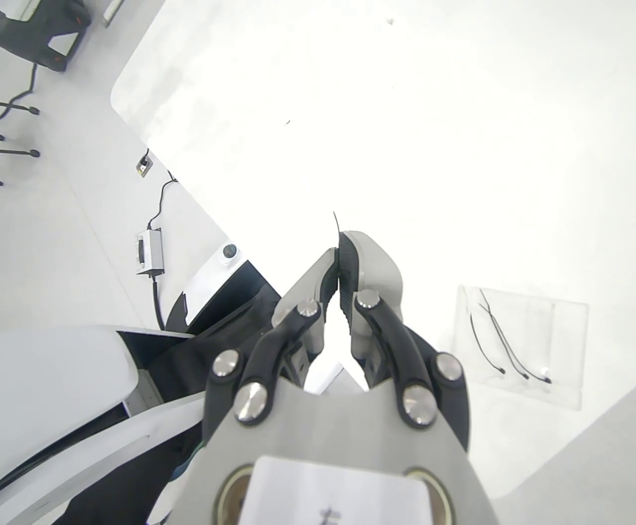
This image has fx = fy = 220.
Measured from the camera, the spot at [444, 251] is 270 millimetres away.
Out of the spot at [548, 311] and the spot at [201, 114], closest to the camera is the spot at [548, 311].
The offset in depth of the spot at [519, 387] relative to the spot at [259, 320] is -523 millimetres.
